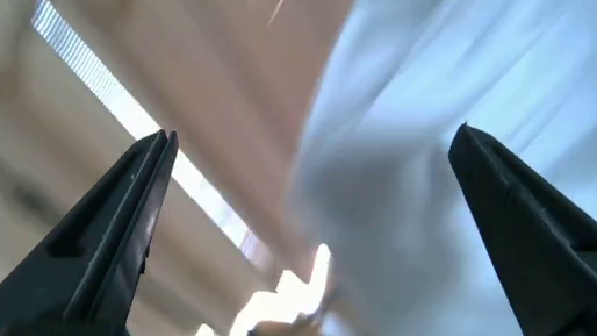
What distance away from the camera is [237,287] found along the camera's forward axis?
3.693 ft

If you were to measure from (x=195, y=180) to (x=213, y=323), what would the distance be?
502 millimetres

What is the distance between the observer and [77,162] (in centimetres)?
71.5

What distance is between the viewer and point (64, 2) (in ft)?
1.774

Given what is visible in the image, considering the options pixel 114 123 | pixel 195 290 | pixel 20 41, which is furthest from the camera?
pixel 195 290

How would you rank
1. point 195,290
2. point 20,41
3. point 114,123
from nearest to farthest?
point 20,41 → point 114,123 → point 195,290

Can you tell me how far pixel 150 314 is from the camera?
40.51 inches

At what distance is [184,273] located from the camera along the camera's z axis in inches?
38.68

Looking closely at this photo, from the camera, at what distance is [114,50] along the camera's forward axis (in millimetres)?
609

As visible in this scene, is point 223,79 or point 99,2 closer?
point 99,2

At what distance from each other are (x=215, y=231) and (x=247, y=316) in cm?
39.9

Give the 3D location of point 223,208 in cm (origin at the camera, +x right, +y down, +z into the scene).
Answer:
(-18.2, 9.8, 91.5)

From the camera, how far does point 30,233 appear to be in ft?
2.441

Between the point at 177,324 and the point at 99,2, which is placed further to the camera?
the point at 177,324

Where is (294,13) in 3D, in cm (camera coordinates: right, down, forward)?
(-0.9, -30.7, 74.7)

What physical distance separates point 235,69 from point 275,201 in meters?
0.373

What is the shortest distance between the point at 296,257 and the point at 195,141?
0.534m

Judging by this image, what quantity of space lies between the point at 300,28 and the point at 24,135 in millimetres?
546

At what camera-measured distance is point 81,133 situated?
690mm

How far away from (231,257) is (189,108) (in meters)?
0.457

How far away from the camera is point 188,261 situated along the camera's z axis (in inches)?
38.96

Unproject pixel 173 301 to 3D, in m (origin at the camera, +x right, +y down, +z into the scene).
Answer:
(-0.332, 0.354, 0.999)
